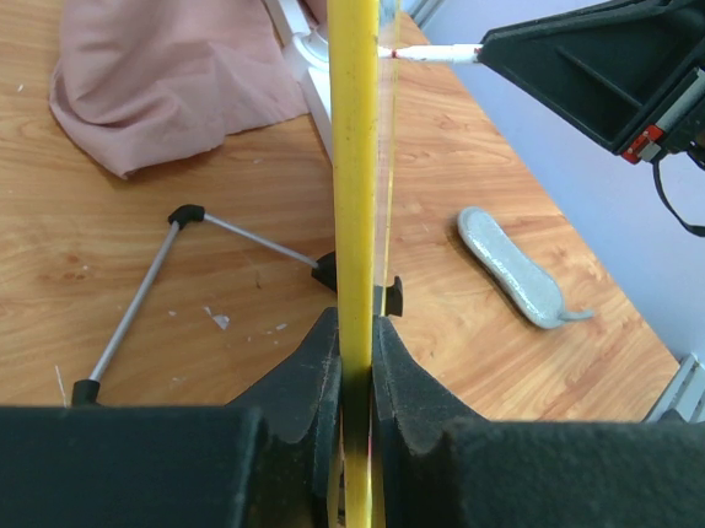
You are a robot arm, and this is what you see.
Prompt: How far left/right must the TCP travel to sit in line with the white marker at (451,53)? Reply in plain English.
Response: 4.4cm right, more or less.

Prompt: How far in the gripper's pointing direction does the white marker at (451,53) lie beyond the fingertips? Reply in plain English.
Response: Something like 16.7cm.

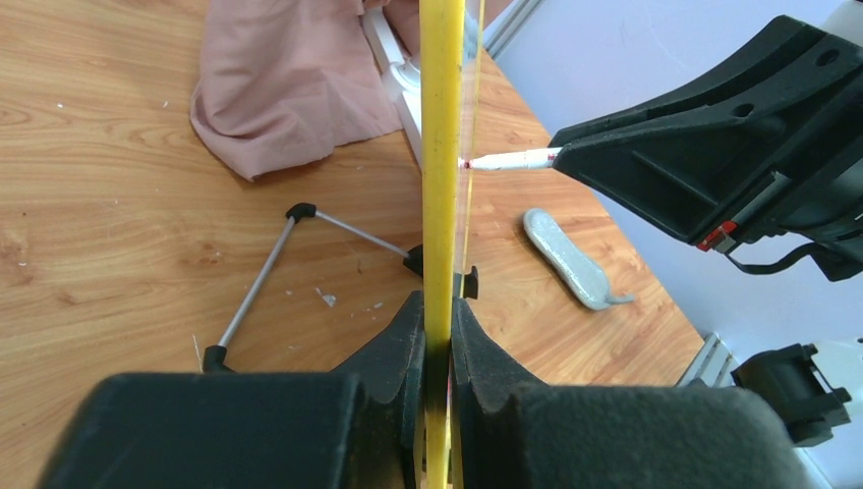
Prompt: How far left/right must the TCP travel to sit in line with the white marker at (534,158)? Reply in plain English.
Response: 4.6cm right, more or less.

Prompt: How far in the gripper's pointing direction does the white marker at (534,158) lie beyond the fingertips? Reply in plain English.
Response: Something like 9.4cm.

